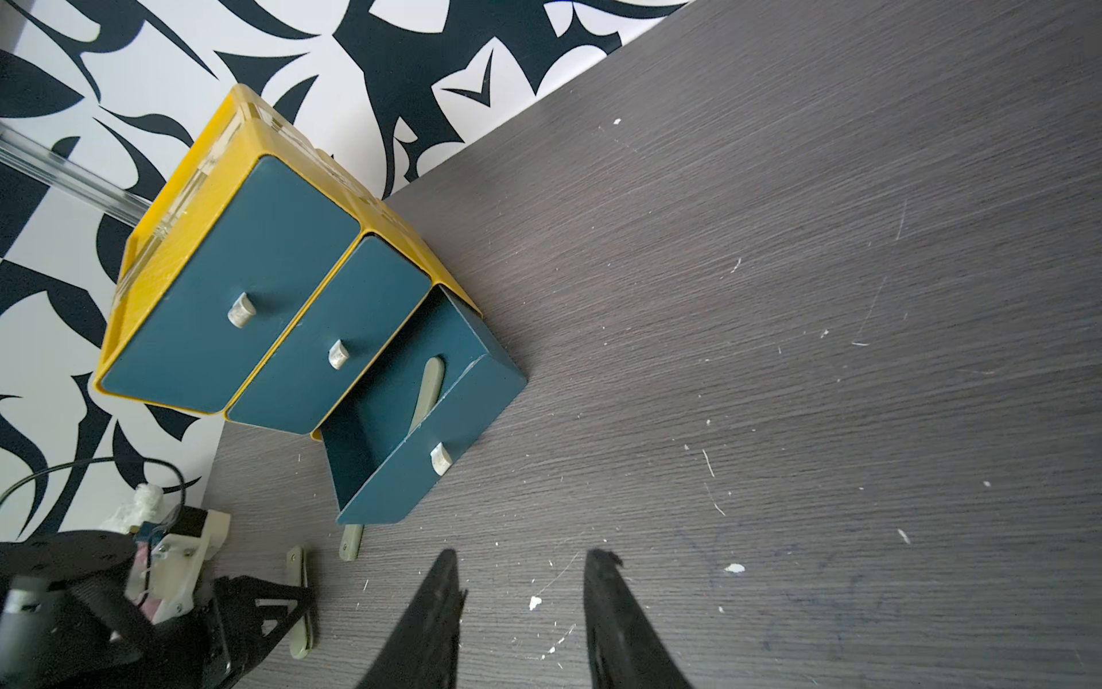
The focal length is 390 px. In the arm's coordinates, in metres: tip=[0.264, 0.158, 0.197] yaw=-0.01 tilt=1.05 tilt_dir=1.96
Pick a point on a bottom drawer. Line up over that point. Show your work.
Bottom drawer: pixel (438, 331)
Going straight down, the gripper lands at: (704, 560)
Offset right in the picture ≈ -0.242 m
Offset up in the picture ≈ 0.211 m
Picture right, in the arm's axes = (cos(yaw), sin(yaw)) = (cos(-0.01), sin(-0.01)) = (1.000, -0.010)
Picture up, in the arm's axes = (-sin(yaw), cos(yaw)) = (0.010, 1.000)
Move = offset right * picture right + offset up * picture up = -0.242 * (1.000, -0.010) + 0.211 * (0.010, 1.000) = (-0.240, 0.213) m
Goal = tip + move = (0.264, 0.158) + (-0.240, 0.213) = (0.024, 0.371) m
Distance to move = sqrt((-0.240)^2 + 0.213^2) = 0.321 m
Already lined up (within 0.02 m)? 0.321 >= 0.02, so no
